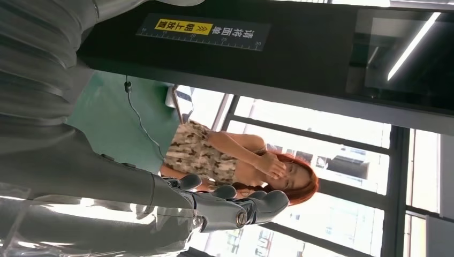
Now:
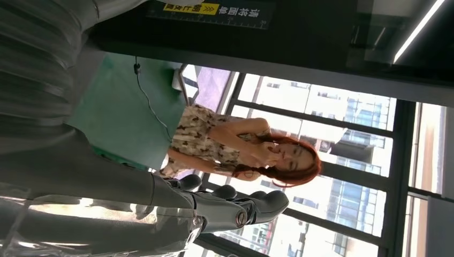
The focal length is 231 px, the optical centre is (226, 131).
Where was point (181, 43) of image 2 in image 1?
[172, 63]
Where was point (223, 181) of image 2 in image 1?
hidden
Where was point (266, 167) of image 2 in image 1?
[262, 186]
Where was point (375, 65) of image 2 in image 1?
[376, 91]
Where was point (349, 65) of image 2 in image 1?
[349, 90]
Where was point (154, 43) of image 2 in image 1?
[143, 62]
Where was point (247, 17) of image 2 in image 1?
[241, 38]
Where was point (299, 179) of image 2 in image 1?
[297, 198]
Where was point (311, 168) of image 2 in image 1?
[308, 186]
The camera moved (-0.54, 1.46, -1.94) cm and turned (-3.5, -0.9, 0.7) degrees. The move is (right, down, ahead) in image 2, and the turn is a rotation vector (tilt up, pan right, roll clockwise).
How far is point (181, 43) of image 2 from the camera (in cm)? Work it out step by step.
Match in image 1: (172, 63)
Lens distortion: small
Without the rotation = (172, 63) rotated by (3.5, 0.9, -0.7) degrees = (174, 48)
Disparity in x = 174 - 181 = -7 px, too small to triangulate
Depth: about 30.1 cm
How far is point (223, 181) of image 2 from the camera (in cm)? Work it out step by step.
Match in image 1: hidden, so can't triangulate
Depth: about 245.2 cm
